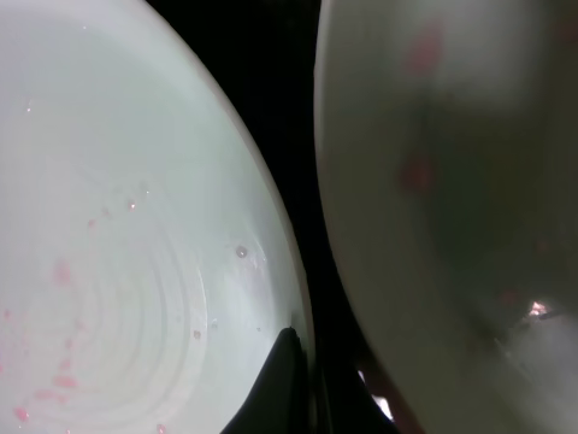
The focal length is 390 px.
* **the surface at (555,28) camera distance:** 2.3 inches.
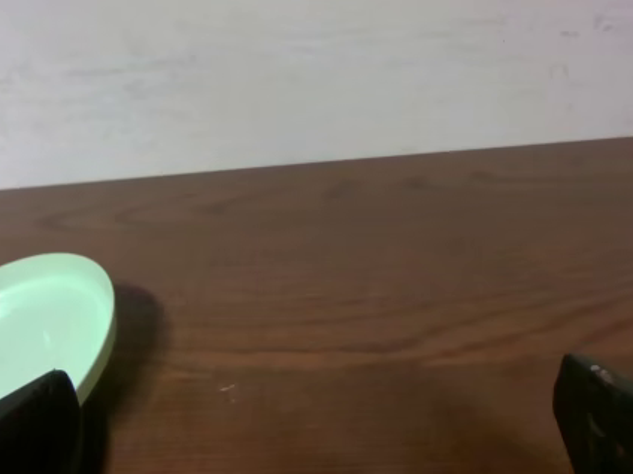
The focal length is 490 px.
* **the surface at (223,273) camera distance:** 16.8 inches.
